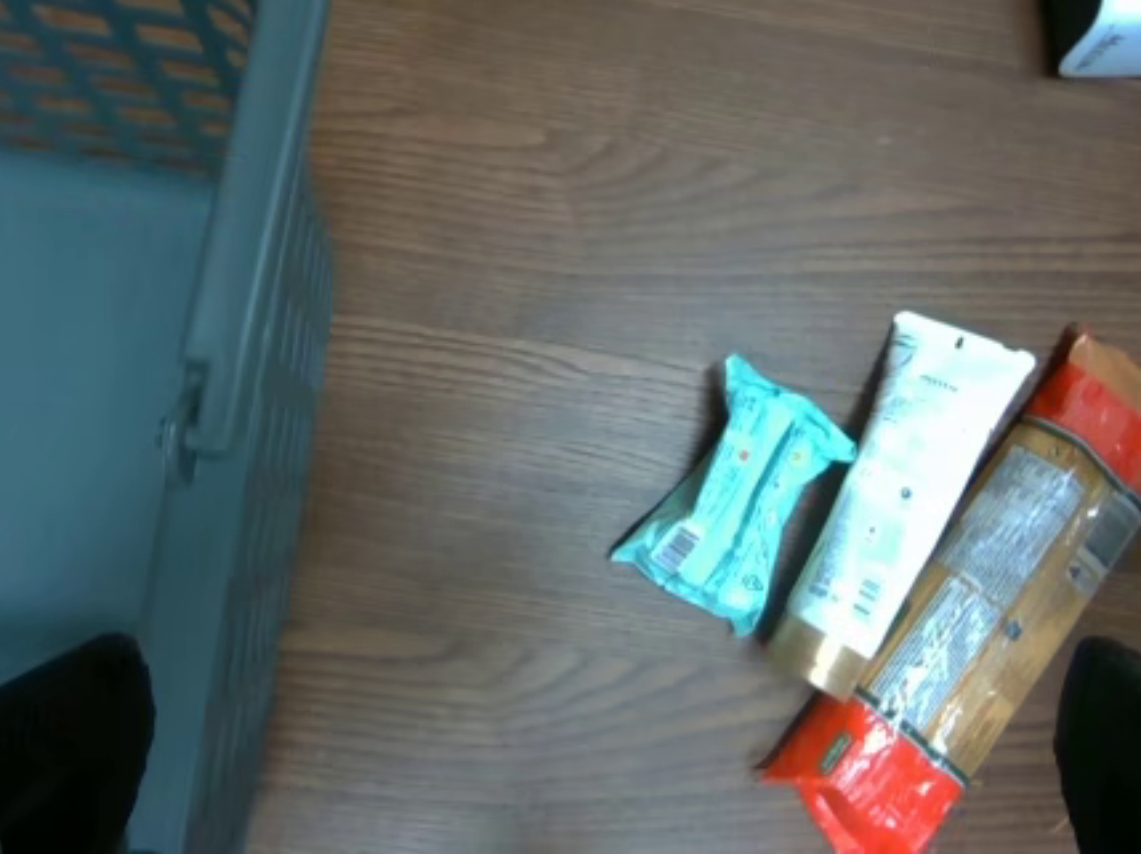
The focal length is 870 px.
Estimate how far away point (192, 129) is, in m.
0.392
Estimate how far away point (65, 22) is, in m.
0.321
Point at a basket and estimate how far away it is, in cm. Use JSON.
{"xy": [35, 243], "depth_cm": 43.9}
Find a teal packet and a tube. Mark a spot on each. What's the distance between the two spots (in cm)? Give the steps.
Teal packet: pixel (703, 546), depth ≈ 43.8 cm
Tube: pixel (956, 373), depth ≈ 46.6 cm
Gap in the image plane ≈ 16.6 cm
Depth gap = 46.6 − 43.8 = 2.8 cm
Distance = √(gap in the image plane² + depth gap²) = √(16.6² + 2.8²) = 16.8 cm
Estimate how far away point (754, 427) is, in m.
0.445
